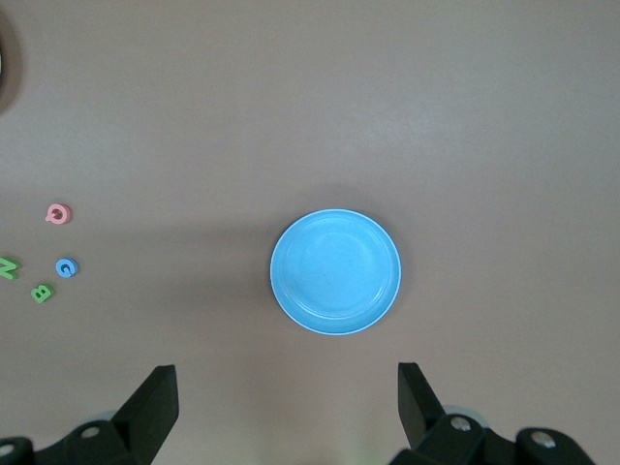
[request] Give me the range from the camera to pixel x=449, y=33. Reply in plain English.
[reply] The range from the camera to pixel x=449, y=33 is 52.7 cm.
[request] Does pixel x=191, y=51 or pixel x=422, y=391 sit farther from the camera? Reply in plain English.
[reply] Between pixel x=422, y=391 and pixel x=191, y=51, the one that lies farther from the camera is pixel x=191, y=51.
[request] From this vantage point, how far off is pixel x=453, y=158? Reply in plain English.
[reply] Measured from the camera, pixel x=453, y=158 is 55.6 cm away.
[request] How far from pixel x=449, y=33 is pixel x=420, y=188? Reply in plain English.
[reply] The 3D distance between pixel x=420, y=188 and pixel x=449, y=33 comes to 22.1 cm.
